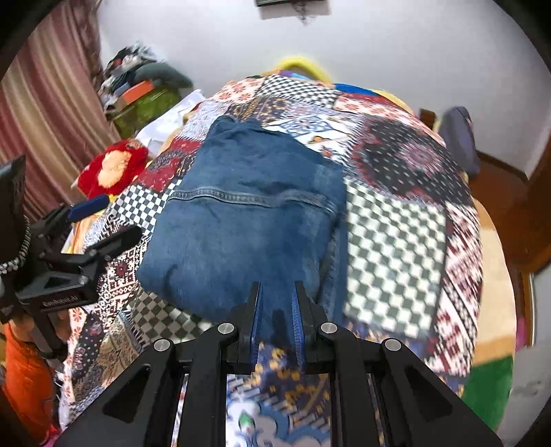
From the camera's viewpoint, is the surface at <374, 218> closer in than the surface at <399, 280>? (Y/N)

N

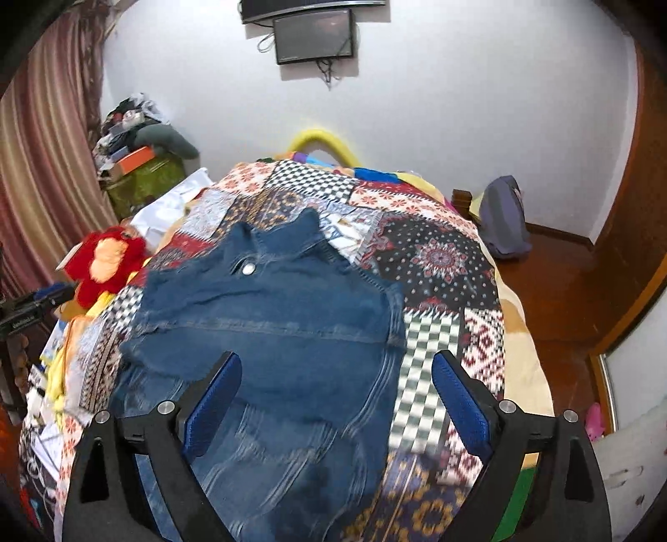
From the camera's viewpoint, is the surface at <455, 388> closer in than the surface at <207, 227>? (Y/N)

Y

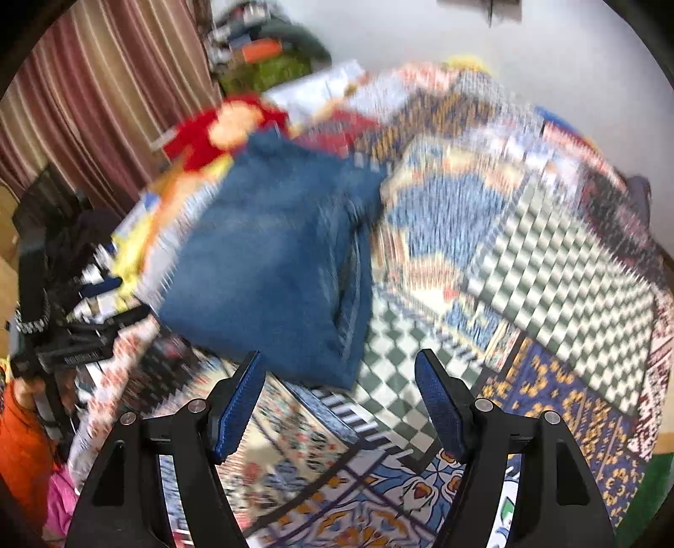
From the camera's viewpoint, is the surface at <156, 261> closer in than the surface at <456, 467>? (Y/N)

N

